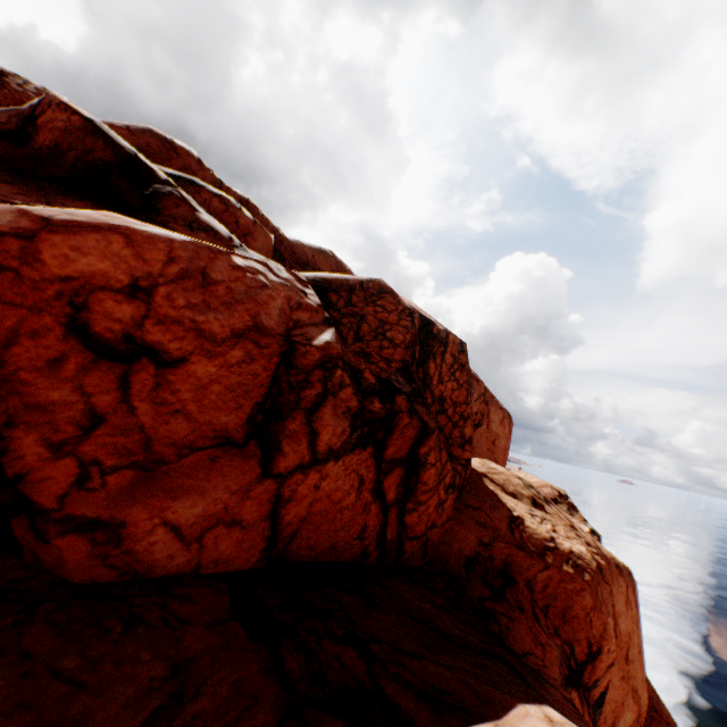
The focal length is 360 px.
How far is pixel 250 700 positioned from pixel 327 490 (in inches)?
152

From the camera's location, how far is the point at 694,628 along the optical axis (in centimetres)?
4694

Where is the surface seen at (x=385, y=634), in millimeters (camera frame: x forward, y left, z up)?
(5734, -349, -4274)

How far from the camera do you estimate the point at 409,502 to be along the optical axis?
9.88 metres

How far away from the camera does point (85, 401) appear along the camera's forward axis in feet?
19.2

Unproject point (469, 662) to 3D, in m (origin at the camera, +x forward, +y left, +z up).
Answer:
(5.59, -1.63, -4.60)

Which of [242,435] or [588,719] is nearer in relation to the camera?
[242,435]

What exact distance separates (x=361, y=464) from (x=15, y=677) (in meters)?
6.05

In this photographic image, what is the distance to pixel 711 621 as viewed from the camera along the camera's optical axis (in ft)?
165

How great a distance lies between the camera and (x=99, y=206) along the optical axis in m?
11.8

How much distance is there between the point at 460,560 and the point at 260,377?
8.77 metres

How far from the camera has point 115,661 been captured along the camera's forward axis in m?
4.28

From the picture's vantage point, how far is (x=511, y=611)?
10.9 metres

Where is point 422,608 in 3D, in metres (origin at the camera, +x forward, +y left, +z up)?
(7.88, -1.27, -5.31)

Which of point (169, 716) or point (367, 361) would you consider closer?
point (169, 716)

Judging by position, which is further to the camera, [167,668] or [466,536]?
[466,536]

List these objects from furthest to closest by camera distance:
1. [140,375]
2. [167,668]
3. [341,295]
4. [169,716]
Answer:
1. [341,295]
2. [140,375]
3. [167,668]
4. [169,716]

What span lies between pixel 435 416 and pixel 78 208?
1289cm

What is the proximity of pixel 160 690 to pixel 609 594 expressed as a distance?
52.8 feet

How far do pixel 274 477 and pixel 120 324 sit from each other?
3769 mm

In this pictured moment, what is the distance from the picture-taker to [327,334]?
8766 mm

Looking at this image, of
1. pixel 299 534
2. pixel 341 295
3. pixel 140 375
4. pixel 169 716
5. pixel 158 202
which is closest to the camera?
pixel 169 716

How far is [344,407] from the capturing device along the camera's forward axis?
8250mm
